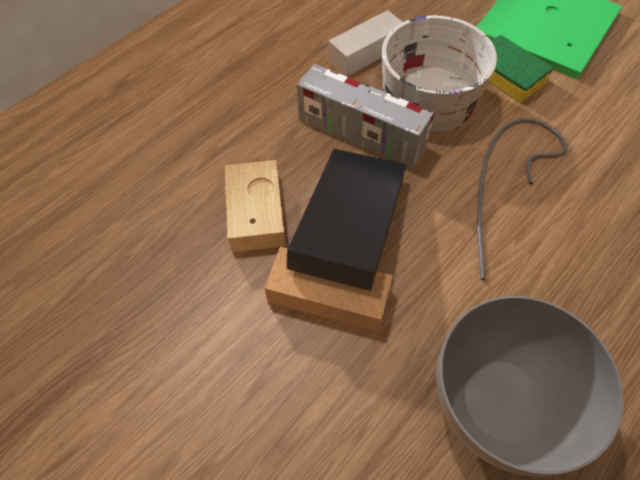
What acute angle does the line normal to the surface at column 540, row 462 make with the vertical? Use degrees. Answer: 57
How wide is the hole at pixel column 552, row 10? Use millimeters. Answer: 19
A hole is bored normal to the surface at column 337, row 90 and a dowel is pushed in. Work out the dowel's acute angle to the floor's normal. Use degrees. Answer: 0
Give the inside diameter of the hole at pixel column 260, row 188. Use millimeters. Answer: 29
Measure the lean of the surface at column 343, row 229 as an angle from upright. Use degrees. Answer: 77
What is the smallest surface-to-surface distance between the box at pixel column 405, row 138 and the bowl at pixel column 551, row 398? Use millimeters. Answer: 207
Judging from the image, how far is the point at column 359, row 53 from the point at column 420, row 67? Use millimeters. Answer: 87
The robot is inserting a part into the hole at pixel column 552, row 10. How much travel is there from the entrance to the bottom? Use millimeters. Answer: 3
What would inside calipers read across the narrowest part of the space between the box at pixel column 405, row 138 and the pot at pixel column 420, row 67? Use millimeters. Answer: 12
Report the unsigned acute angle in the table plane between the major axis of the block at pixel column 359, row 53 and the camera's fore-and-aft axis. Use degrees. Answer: 55
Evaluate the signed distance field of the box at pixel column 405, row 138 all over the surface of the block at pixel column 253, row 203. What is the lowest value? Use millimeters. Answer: 86
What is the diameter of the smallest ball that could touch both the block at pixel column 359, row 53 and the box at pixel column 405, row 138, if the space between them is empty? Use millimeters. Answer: 56
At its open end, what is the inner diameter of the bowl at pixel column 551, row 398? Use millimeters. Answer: 141
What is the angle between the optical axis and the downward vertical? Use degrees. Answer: 30
